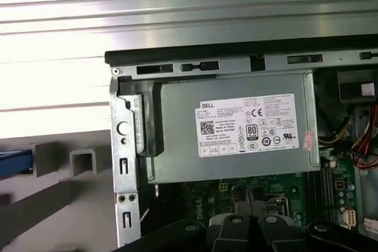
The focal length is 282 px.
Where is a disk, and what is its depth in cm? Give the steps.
Position in the image: (15, 162)
Edge pixels: (15, 150), (17, 174)
Apparent size = sqrt((17 - 15)**2 + (174 - 150)**2) = 24 px
Actual size ~ 2.6 cm
Depth = focal length * actual size / apparent size = 282 * 2.6 / 24 = 30.6 cm
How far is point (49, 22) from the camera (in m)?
0.37
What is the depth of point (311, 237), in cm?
10.5
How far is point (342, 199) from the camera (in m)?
0.35
